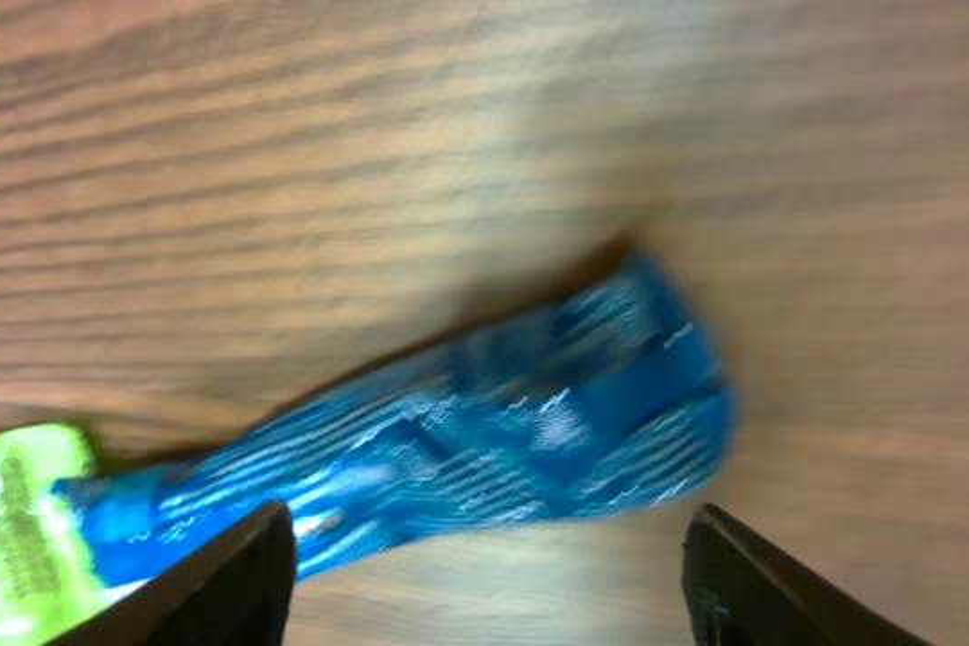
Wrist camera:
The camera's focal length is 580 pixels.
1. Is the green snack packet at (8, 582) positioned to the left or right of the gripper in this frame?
Left.
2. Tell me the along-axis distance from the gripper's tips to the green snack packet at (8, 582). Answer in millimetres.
67 mm.
